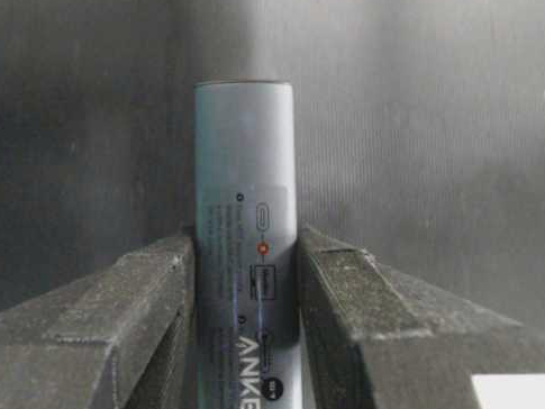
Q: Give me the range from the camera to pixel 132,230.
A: It's 193 millimetres away.
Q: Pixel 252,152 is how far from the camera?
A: Close to 154 millimetres.
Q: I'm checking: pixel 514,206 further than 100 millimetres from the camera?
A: Yes
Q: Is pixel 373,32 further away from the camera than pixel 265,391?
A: Yes
